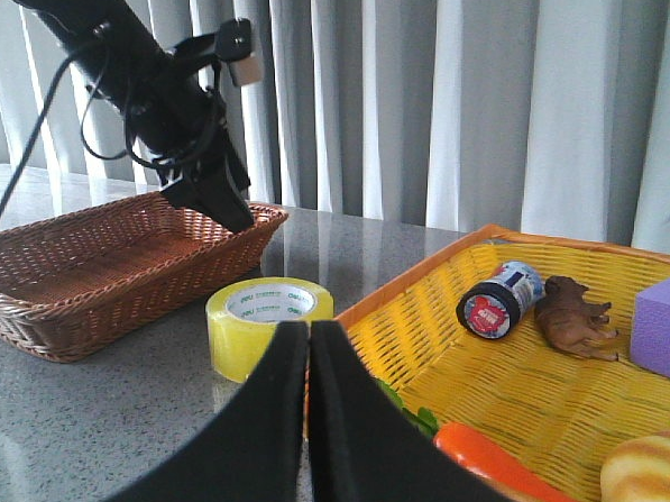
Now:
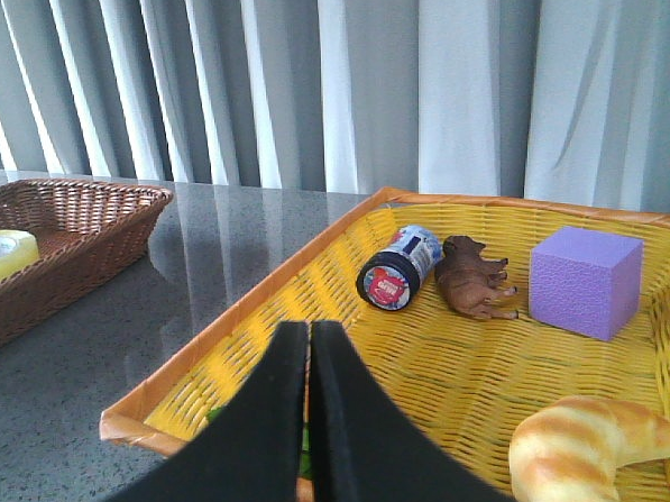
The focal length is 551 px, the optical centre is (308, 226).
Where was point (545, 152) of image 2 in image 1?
[657, 206]
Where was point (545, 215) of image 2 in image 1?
[653, 265]
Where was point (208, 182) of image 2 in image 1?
[313, 208]
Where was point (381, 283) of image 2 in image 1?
[481, 311]
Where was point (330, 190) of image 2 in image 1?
[430, 225]
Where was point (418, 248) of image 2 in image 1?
[520, 283]
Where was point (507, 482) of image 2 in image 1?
[597, 500]
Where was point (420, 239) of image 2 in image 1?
[522, 275]
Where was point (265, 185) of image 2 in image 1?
[367, 216]
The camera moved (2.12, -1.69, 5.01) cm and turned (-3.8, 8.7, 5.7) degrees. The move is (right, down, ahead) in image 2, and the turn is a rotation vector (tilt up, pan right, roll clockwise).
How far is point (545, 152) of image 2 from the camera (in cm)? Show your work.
In image 1: (657, 206)
Lens distortion: small
Without the rotation = (657, 206) rotated by (3.8, -8.7, -5.7) degrees = (546, 144)
Parallax in y = 144 - 152 = -8 px, too small to triangulate
Estimated depth ≈ 66.7 cm
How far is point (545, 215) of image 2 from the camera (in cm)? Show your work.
In image 1: (653, 265)
Lens distortion: small
Without the rotation = (653, 265) rotated by (3.8, -8.7, -5.7) degrees = (546, 199)
Parallax in y = 199 - 215 = -16 px
Pixels from centre = 199 - 226 = -27 px
Depth = (focal length * move down - pixels from centre * move ahead) / parallax = (551 * (-1.69) - (-27) * 5.01) / (-16) = (-931.19 - (-135.27)) / (-16) = -795.92 / (-16) = 49.7 cm
